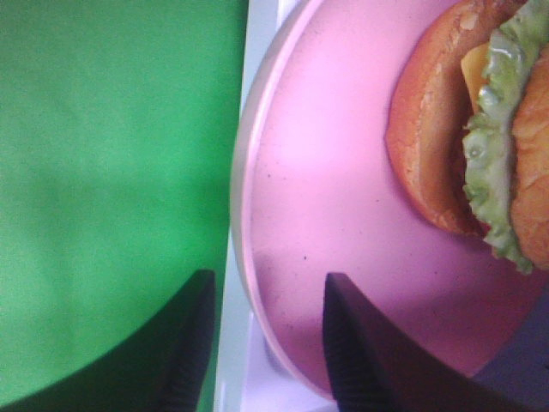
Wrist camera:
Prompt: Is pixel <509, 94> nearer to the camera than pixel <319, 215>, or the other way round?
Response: Pixel <509, 94>.

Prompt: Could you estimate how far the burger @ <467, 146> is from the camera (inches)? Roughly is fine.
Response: About 6 in.

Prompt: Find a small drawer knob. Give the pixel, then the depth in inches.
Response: This photo doesn't show any small drawer knob.

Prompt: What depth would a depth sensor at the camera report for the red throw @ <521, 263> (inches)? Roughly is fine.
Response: No red throw in view, so I can't say.

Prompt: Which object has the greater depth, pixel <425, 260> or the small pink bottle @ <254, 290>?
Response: There isn't a small pink bottle in this view.

